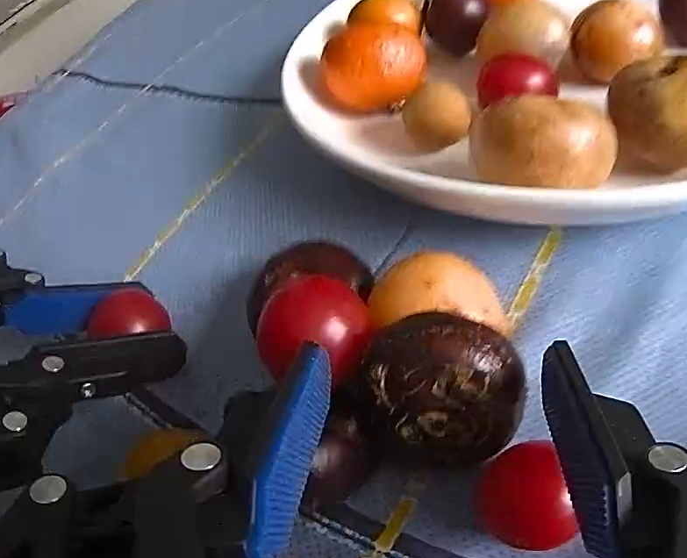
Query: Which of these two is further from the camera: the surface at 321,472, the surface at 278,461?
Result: the surface at 321,472
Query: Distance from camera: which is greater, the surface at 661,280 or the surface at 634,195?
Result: the surface at 661,280
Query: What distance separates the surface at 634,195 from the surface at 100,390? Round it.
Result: 0.16 m
